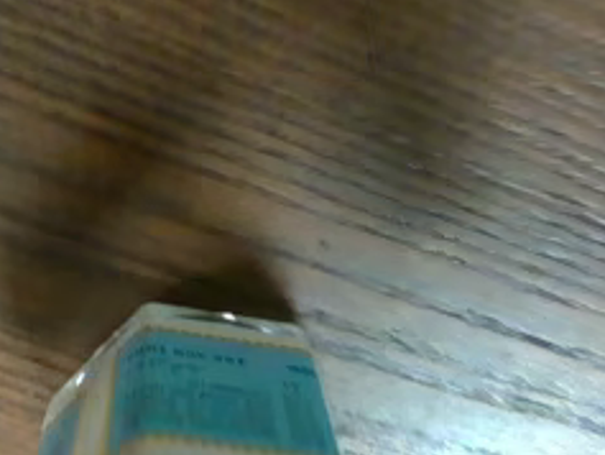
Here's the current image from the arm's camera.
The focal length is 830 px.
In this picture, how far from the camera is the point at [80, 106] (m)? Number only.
0.104
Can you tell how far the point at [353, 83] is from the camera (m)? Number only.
0.109
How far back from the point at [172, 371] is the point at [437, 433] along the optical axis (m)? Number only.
0.034
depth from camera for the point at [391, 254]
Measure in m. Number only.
0.120
